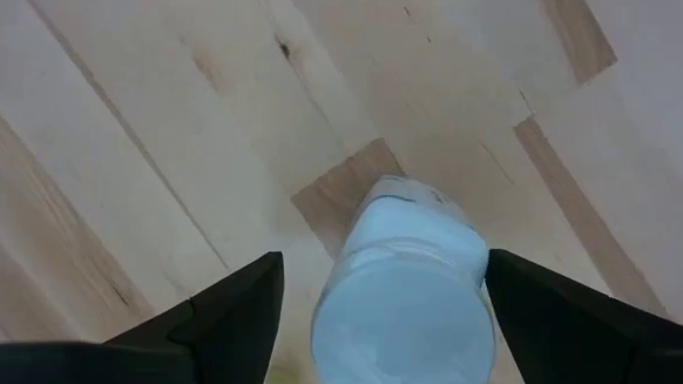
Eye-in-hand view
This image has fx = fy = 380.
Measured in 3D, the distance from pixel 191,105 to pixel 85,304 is 11.3 cm.
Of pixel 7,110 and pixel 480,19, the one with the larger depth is pixel 7,110.
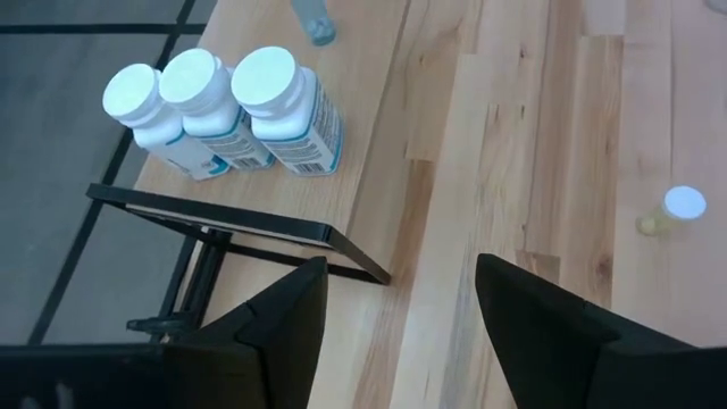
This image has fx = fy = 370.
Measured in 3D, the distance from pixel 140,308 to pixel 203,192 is 131.8 cm.
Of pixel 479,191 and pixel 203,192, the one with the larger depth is pixel 479,191.
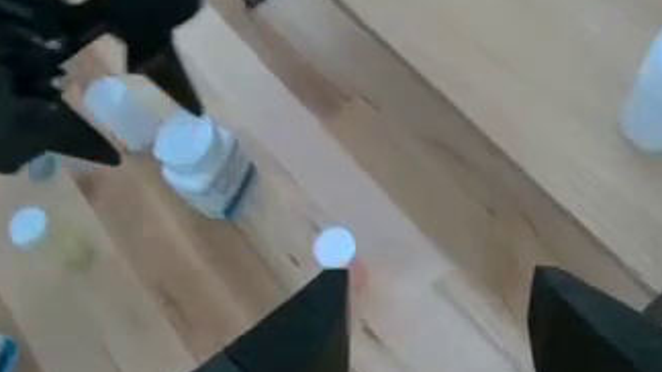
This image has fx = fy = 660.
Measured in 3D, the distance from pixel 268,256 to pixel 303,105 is 12.5 cm.
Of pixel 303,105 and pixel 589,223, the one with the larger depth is pixel 303,105.
